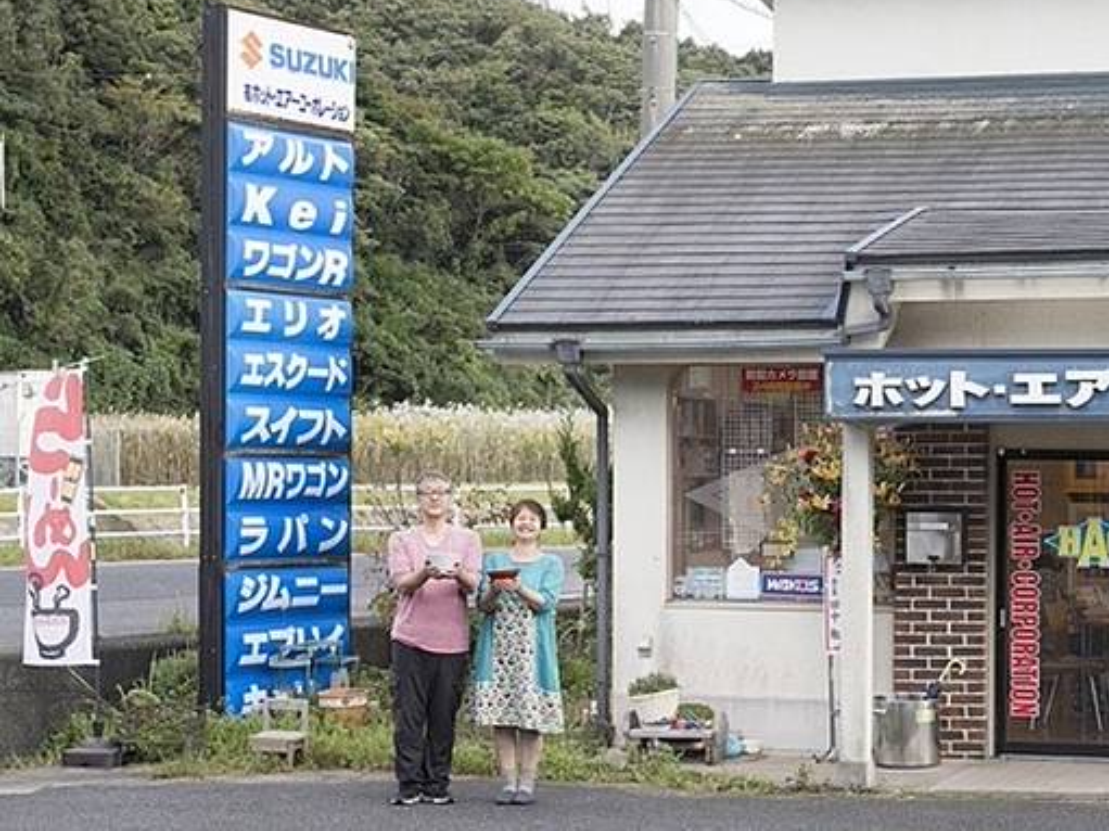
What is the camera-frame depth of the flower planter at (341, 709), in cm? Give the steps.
Edge pixels: (317, 706), (372, 706)
Real span parallel to the image plane: about 35.7 cm
Span in the image = 372 - 317 = 55 px
Focal length: about 2620 px
Distance = focal length * real span / span in the image = 2620 * 35.7 / 55 = 1700.6 cm
